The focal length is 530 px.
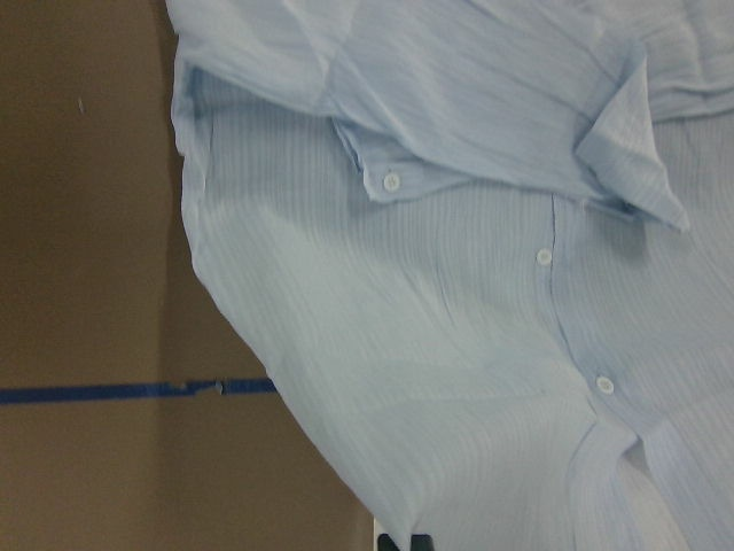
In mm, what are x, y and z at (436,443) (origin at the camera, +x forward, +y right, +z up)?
(206, 27, -64)

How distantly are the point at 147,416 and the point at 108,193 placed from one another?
140 mm

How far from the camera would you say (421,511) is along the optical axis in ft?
0.575

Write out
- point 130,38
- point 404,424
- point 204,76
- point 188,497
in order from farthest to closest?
point 188,497, point 130,38, point 204,76, point 404,424

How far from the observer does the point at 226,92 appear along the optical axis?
0.287 m

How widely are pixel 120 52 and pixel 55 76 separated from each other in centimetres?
4.1

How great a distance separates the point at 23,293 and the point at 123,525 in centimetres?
16.0

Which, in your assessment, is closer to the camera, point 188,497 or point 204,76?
point 204,76

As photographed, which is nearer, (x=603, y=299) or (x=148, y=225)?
(x=148, y=225)

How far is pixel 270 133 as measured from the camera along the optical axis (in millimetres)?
295

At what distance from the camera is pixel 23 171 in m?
0.317

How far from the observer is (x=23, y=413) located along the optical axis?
0.325 metres

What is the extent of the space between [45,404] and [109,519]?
0.085 metres

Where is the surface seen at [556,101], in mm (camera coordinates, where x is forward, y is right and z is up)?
(324, 115, 108)

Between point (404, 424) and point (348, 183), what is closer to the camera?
point (404, 424)

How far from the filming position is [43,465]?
0.331 metres

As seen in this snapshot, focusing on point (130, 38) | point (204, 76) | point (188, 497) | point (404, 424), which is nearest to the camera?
point (404, 424)

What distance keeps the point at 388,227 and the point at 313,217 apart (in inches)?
1.74

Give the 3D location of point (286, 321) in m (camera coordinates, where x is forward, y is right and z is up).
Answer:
(0.253, -0.039, -0.021)

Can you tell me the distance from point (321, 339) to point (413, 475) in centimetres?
8.8

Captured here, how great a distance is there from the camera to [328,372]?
0.237 meters

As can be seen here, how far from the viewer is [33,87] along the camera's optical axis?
31.4 cm

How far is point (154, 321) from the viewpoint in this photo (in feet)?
1.095
